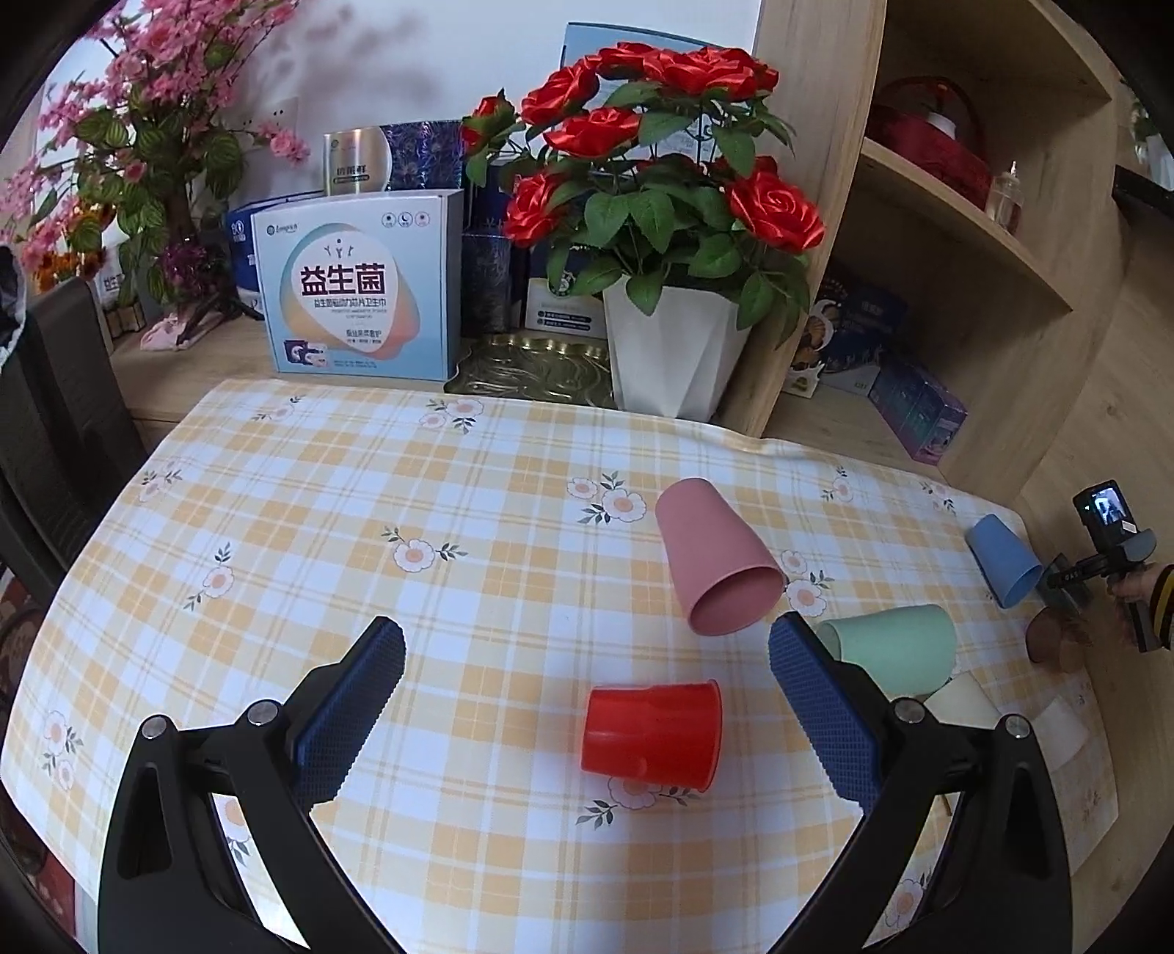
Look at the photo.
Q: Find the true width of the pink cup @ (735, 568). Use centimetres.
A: Approx. 6.4cm
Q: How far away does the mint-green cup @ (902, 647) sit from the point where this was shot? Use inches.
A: Approx. 9.3in
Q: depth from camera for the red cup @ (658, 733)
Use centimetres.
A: Approx. 19.4cm
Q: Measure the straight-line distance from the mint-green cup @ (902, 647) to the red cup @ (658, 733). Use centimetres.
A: Approx. 18.6cm
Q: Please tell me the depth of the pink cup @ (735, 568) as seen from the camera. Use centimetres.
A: Approx. 25.9cm
